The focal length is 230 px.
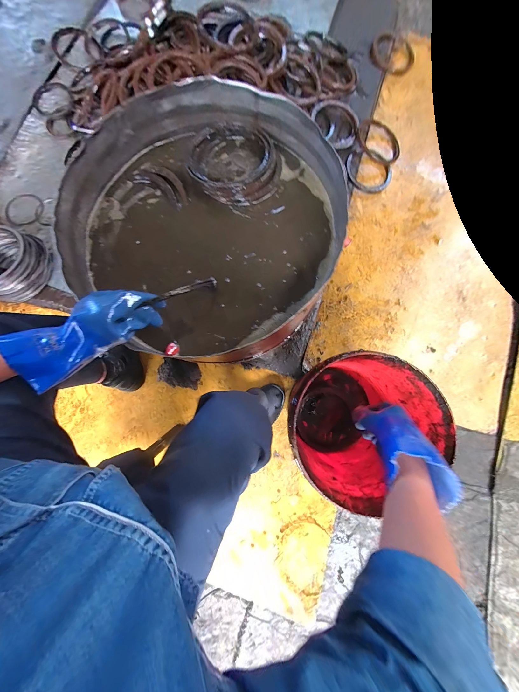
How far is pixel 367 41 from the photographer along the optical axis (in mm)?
1085

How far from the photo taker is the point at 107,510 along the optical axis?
18.9 centimetres

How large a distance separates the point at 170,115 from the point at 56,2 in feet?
6.296

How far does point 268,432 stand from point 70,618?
0.780 feet

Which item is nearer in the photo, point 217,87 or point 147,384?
point 217,87

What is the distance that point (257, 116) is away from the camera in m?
0.531

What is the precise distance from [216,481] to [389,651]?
21.0 cm

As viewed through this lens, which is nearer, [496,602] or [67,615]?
[67,615]

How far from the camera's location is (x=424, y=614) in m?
0.177

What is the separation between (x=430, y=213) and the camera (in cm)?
91.2

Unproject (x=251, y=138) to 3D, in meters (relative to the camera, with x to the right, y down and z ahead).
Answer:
(-0.020, -0.502, 0.560)

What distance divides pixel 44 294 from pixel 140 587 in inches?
37.91

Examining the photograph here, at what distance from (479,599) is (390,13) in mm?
2402

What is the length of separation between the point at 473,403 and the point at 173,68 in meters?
1.485

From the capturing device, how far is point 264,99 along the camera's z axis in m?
0.496

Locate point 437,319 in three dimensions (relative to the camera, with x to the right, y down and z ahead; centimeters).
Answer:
(62.6, -9.3, 81.6)

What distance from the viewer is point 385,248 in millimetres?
870

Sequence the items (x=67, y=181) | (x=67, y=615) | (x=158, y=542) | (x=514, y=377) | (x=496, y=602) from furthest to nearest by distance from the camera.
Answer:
(x=514, y=377)
(x=496, y=602)
(x=67, y=181)
(x=158, y=542)
(x=67, y=615)

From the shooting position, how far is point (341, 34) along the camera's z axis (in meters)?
1.083

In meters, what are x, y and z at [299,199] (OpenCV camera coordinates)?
(0.092, -0.340, 0.539)

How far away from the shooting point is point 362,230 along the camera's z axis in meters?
0.883

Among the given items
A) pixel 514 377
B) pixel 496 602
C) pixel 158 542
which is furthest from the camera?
pixel 514 377

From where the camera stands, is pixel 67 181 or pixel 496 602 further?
pixel 496 602
